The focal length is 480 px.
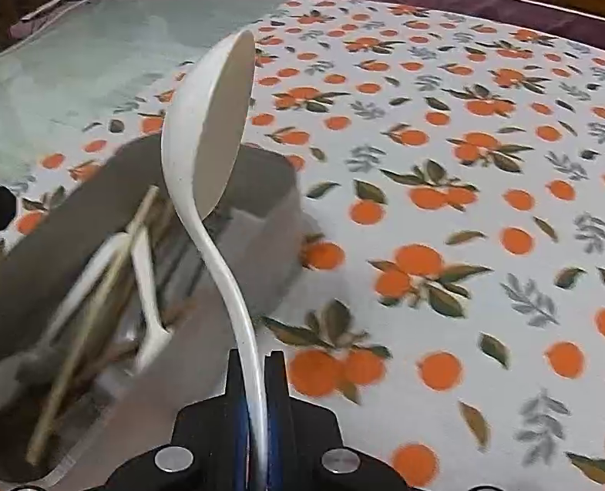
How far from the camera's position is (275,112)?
1.289 ft

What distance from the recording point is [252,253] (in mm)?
210

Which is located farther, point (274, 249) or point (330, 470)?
point (274, 249)

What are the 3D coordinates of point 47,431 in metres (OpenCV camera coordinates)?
(-0.122, 0.091, 0.193)

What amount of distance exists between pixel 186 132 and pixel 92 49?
2.054 feet

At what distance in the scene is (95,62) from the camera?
561mm

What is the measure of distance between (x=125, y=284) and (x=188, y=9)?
0.575 meters

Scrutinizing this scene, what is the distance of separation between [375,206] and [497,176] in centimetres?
9.4

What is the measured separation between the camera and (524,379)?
0.668 feet

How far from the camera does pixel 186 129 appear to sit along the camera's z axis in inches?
4.54

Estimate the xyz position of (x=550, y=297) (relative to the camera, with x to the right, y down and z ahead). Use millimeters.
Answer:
(137, 28, 234)

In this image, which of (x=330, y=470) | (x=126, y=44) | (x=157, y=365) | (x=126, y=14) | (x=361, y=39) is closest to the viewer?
(x=330, y=470)

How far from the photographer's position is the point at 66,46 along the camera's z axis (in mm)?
651

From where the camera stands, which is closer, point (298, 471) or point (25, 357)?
point (298, 471)

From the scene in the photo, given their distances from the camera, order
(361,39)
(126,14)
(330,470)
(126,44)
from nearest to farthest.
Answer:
(330,470), (361,39), (126,44), (126,14)

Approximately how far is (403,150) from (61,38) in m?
0.665

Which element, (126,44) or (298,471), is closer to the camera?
(298,471)

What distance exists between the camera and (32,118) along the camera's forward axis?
0.472 meters

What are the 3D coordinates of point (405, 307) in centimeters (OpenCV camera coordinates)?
(5.4, 3.2, 24.1)

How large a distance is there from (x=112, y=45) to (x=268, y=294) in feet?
1.802

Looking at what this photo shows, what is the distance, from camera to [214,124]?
0.119 m

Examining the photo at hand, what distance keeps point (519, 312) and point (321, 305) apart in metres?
0.106

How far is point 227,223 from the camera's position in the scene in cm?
29.3
